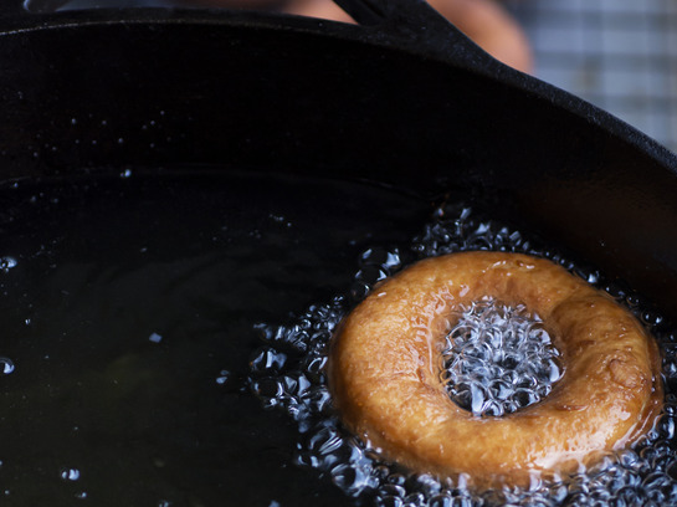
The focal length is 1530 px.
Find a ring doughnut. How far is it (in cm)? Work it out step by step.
Pixel: (524, 435)
Opposite edges: (331, 363), (658, 380)
Size in the image = sqrt((658 - 331)^2 + (380 - 363)^2) = 327 px
Real size ≈ 8.5 cm
Distance from the camera = focal length * real size / size in the image = 1530 * 8.5 / 327 = 39.8 cm
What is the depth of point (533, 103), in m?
0.41
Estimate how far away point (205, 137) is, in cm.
44.8
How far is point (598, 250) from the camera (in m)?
0.43
